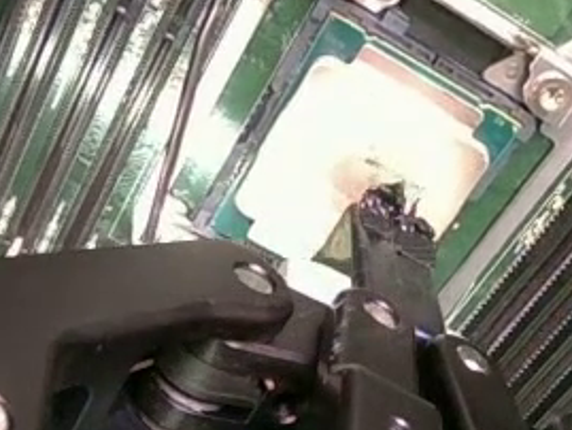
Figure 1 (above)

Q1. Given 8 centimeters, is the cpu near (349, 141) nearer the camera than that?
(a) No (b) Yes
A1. a

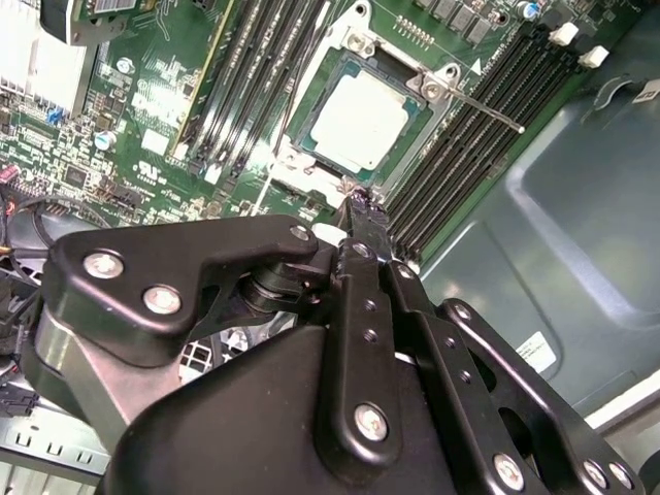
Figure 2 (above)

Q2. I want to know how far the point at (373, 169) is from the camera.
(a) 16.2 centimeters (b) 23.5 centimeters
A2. b

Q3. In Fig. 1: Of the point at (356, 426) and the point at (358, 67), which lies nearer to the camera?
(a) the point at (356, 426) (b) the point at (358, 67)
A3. a

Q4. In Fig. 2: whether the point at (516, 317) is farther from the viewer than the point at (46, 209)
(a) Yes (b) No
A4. b

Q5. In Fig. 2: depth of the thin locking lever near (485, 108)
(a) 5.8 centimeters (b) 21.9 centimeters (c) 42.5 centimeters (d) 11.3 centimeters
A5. b

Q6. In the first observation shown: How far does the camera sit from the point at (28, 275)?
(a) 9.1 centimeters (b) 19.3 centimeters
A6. a

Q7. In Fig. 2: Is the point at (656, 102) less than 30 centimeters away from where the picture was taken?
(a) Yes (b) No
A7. a

